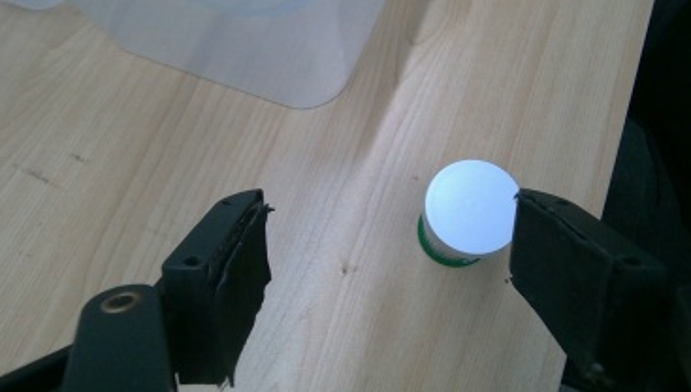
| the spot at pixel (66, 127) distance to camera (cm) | 26 |
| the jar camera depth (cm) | 17 |
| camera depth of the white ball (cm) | White ball not found. |
